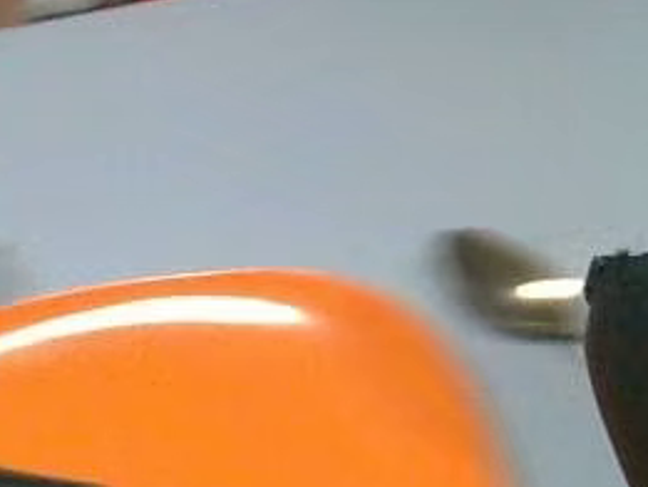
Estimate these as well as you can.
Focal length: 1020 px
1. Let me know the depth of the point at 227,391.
12.7in
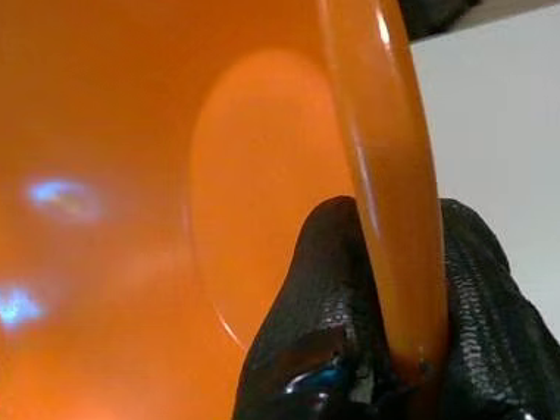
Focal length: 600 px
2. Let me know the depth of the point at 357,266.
2.6in
